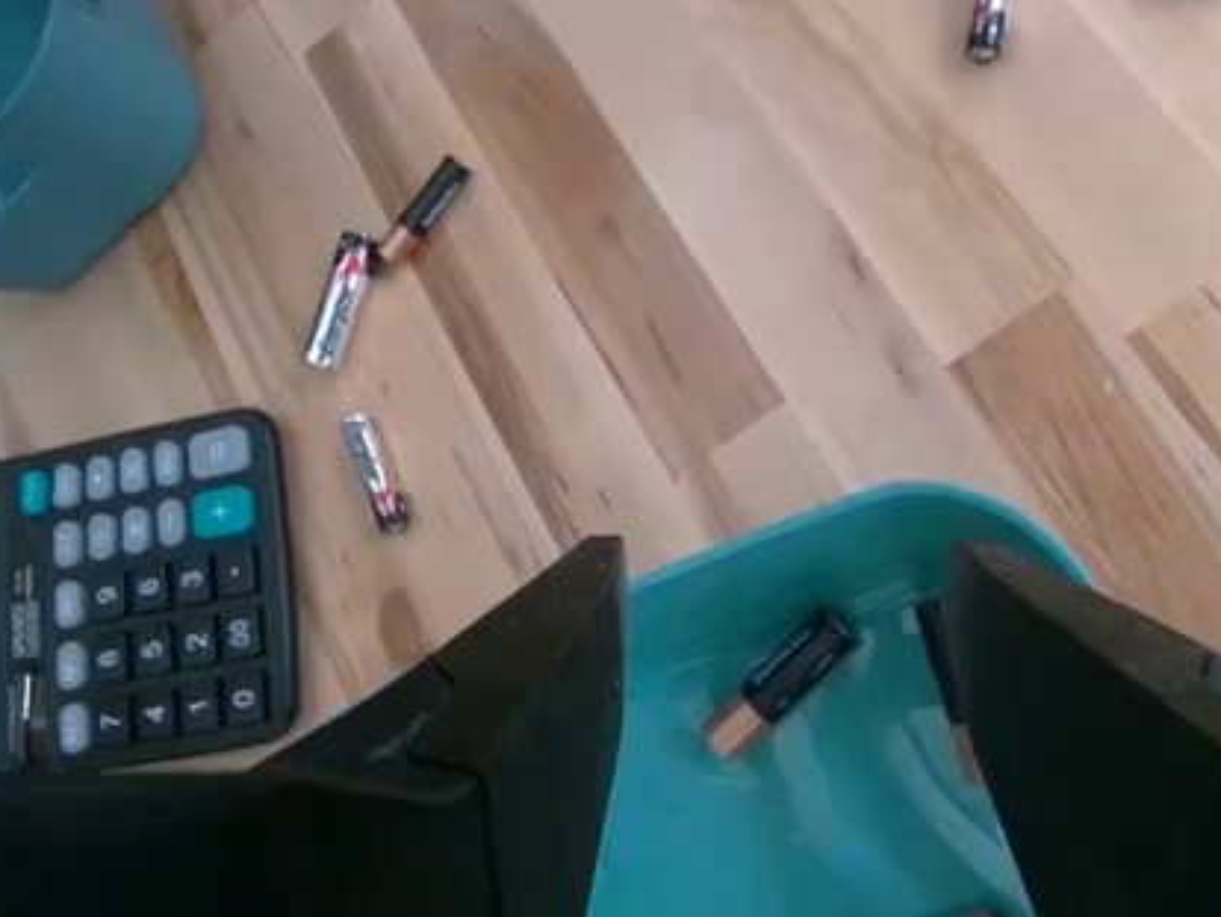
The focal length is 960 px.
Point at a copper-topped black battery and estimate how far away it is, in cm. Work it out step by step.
Pixel: (812, 650)
Endpoints: (715, 747), (842, 620)
Size in pixels = √((842 − 715)² + (747 − 620)²) = 180 px
Real size ≈ 5.1 cm
Distance from the camera = focal length × real size ÷ size in pixels = 960 × 5.1 ÷ 180 = 27.2 cm
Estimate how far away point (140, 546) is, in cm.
33.8
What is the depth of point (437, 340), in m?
0.339
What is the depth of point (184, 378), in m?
0.376
